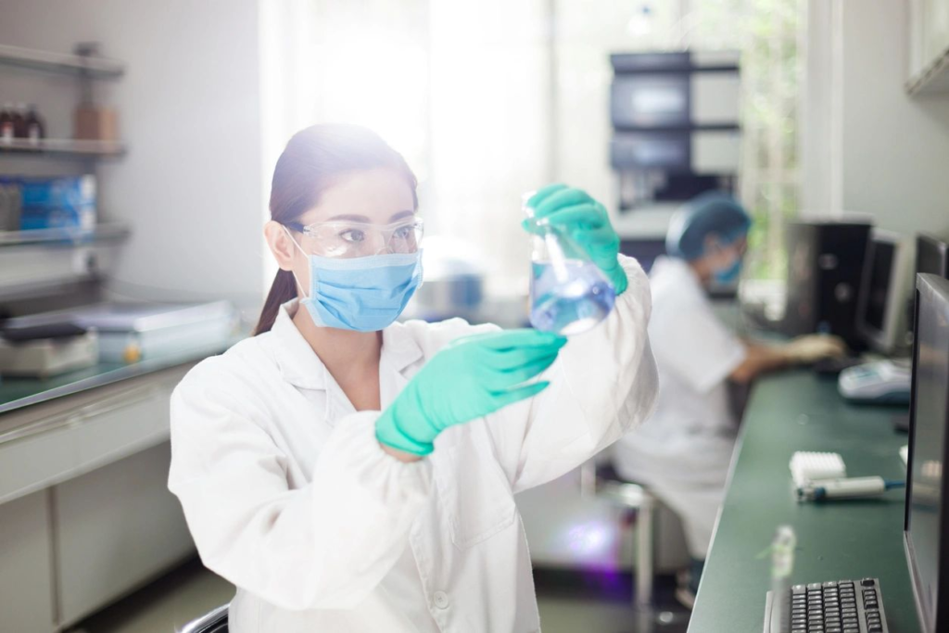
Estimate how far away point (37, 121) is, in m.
3.098
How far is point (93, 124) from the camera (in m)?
3.410
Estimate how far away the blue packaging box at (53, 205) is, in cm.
324.2
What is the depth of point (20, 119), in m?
3.051
